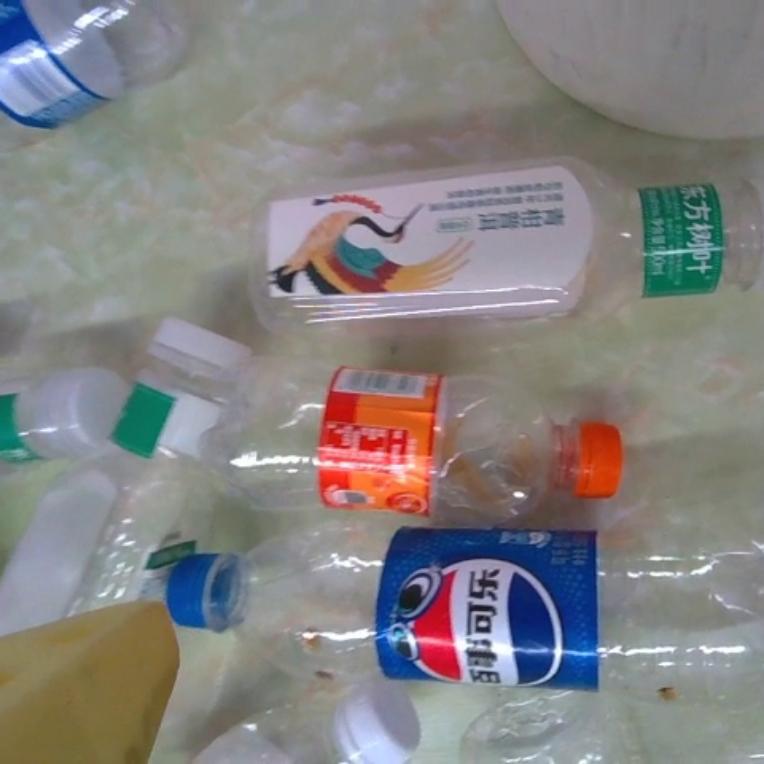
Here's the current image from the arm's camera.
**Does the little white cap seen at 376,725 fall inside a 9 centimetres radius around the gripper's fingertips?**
no

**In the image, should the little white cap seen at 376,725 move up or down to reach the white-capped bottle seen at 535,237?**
up

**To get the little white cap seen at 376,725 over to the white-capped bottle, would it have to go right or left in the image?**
right

